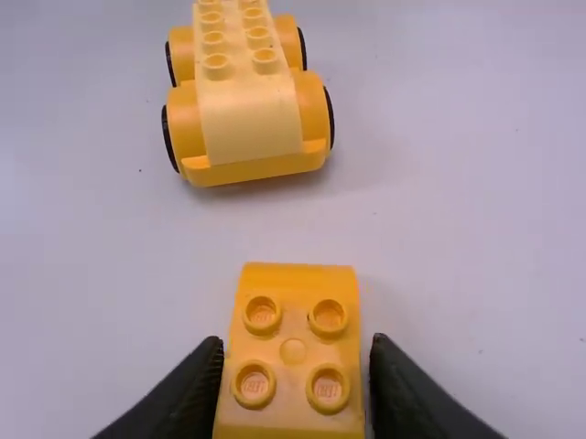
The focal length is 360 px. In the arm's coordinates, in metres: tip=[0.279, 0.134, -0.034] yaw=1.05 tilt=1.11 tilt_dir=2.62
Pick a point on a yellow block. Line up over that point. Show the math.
Yellow block: pixel (291, 386)
Where the gripper would land: (296, 355)
Gap right in the picture ~ -0.002 m
Gap up in the picture ~ -0.010 m
Picture right, in the arm's axes = (cos(yaw), sin(yaw)) = (cos(1.05), sin(1.05)) = (0.498, 0.867)
Picture up, in the arm's axes = (-sin(yaw), cos(yaw)) = (-0.867, 0.498)
Move = gap right * picture right + gap up * picture up = -0.002 * (0.498, 0.867) + (-0.010) * (-0.867, 0.498) = (0.008, -0.007) m
New position = tip + move = (0.279, 0.134) + (0.008, -0.007) = (0.287, 0.127) m
Length of the move = sqrt(0.008**2 + (-0.007)**2) = 0.011 m
Lined up before the move (within 0.02 m)? 0.011 < 0.02, so yes
